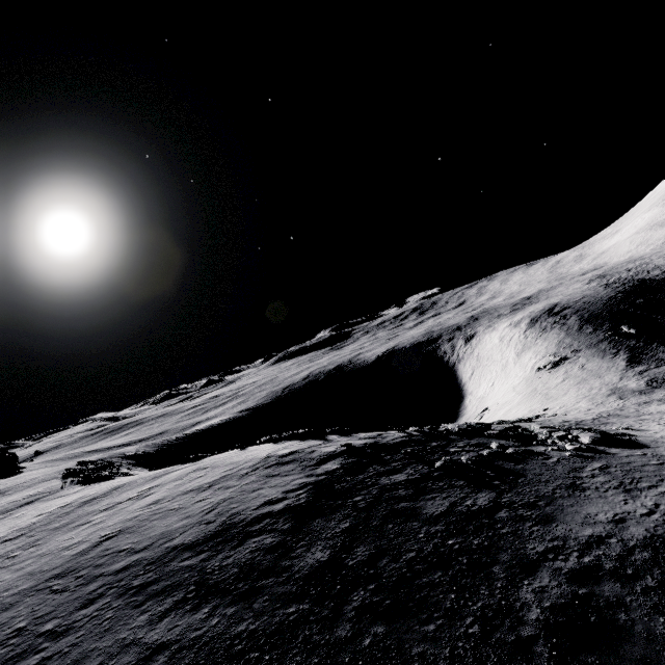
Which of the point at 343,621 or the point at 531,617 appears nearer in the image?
the point at 531,617

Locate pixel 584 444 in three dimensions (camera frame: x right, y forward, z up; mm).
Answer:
(13274, 17516, -5884)

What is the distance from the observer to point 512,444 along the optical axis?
18531 millimetres

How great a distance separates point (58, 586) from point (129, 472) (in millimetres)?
43585

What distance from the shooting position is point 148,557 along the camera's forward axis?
12492mm

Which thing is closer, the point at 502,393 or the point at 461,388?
the point at 502,393

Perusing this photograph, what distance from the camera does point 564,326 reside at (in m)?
61.4

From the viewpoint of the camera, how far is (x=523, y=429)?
21.5 m

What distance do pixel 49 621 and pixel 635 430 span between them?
29.0 metres

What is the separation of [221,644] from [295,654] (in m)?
1.99

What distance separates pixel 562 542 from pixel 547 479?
439cm

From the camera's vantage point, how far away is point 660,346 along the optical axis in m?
44.9

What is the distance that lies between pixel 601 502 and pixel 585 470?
2.97 meters

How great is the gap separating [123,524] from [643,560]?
20003 millimetres

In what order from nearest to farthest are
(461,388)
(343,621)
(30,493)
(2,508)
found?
(343,621) < (2,508) < (30,493) < (461,388)

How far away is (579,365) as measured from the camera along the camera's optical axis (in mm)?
50062

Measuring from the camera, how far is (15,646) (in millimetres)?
9688

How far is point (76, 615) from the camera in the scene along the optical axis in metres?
10.3

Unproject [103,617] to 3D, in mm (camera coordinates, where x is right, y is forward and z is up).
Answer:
(-6837, 9922, -8511)

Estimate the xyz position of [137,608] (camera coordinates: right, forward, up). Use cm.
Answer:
(-585, 998, -828)

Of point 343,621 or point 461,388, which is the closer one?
point 343,621

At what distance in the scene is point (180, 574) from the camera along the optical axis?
11.1 m

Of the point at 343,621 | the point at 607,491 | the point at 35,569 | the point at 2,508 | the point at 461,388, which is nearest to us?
the point at 343,621
